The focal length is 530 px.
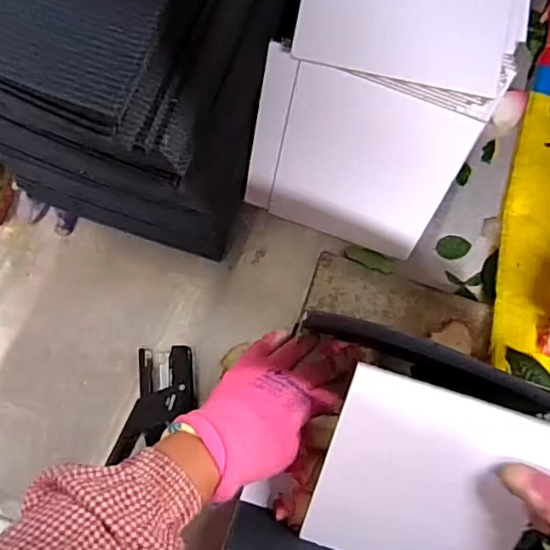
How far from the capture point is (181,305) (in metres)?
0.56

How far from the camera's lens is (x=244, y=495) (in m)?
0.49

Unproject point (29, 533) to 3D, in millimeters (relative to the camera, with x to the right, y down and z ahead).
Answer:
(-141, 150, 305)

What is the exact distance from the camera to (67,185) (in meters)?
0.56

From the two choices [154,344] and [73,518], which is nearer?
[73,518]

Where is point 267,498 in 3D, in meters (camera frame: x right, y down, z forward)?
(-0.006, 0.216, 0.492)

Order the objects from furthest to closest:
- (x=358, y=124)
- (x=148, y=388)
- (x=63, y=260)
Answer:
(x=63, y=260), (x=148, y=388), (x=358, y=124)

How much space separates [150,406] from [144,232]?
0.590 ft

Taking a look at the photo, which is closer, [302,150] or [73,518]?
[73,518]

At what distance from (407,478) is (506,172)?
1.230ft

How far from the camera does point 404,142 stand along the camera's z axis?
0.47 meters

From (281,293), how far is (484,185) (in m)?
0.26

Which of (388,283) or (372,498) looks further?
(388,283)

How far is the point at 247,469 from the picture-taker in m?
0.38

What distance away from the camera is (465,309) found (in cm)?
54.4

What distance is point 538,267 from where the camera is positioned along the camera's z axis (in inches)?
21.84

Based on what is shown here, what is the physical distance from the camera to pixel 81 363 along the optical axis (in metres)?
0.55

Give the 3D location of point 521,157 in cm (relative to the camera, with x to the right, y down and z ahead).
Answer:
(27.9, -13.0, 58.8)

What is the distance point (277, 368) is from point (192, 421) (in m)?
0.09

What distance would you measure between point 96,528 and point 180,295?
285mm

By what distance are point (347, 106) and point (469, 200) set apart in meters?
0.22

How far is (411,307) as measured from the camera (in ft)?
1.78

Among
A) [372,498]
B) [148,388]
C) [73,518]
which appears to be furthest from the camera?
[148,388]
